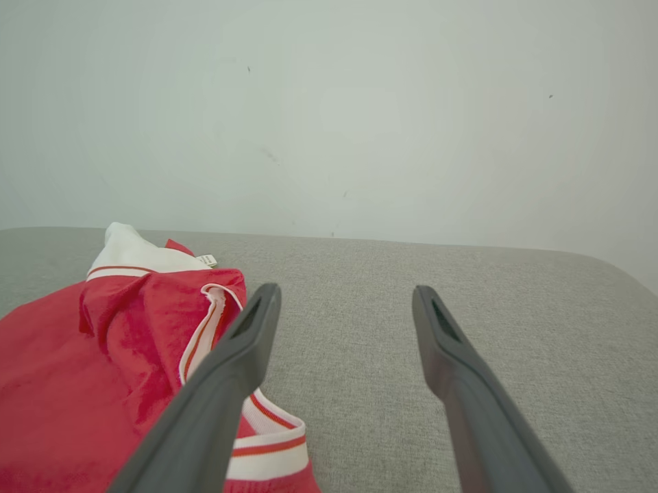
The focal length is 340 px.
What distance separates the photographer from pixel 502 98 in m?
0.59

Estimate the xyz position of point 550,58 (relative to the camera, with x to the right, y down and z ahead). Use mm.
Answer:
(381, -326, 552)

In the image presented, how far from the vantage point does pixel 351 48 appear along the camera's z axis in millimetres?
604

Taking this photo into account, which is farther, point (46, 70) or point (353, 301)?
point (46, 70)

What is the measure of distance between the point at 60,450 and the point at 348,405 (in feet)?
0.57

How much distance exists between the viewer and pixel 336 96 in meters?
0.64

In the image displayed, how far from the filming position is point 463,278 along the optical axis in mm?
373

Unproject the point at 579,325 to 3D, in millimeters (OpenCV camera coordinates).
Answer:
(232, 74, 297)

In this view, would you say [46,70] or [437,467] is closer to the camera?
[437,467]

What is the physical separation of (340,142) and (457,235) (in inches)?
12.58

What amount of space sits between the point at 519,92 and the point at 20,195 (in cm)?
118.2

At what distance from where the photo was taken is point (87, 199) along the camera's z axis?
2.799 feet

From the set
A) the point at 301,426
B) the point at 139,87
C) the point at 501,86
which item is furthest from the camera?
the point at 139,87

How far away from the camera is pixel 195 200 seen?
796 millimetres

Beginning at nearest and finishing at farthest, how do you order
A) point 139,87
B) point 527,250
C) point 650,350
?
point 650,350 → point 527,250 → point 139,87

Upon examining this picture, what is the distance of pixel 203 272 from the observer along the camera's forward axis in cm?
29.0

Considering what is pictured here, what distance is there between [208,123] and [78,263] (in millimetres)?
398

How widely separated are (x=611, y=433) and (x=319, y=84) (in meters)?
0.65

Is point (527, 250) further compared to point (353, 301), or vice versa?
point (527, 250)

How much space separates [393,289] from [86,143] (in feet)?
2.63

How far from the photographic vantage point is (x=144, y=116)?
72.7 centimetres

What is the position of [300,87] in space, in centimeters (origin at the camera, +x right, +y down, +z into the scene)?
(-5.5, -30.3, 64.8)

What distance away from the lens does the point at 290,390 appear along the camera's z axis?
0.774 ft
